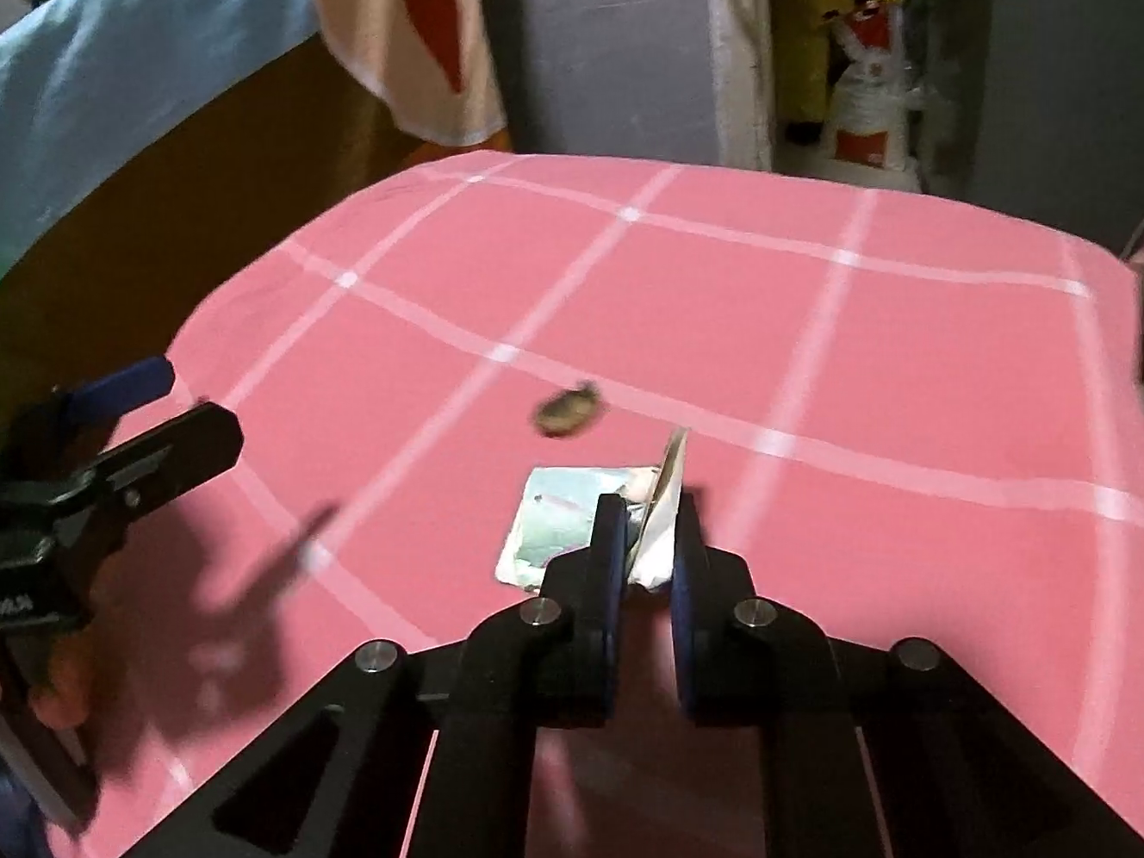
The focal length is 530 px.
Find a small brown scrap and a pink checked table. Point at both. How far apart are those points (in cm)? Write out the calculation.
Small brown scrap: pixel (566, 407), depth ≈ 16.9 cm
Pink checked table: pixel (816, 357), depth ≈ 17.6 cm
Gap across the image ≈ 8.6 cm
Depth gap = 17.6 - 16.9 = 0.7 cm
Distance = sqrt(gap across the image^2 + depth gap^2) = sqrt(8.6^2 + 0.7^2) = 8.6 cm
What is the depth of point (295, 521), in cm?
14.5
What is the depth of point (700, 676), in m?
0.066
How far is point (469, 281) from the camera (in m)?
0.230
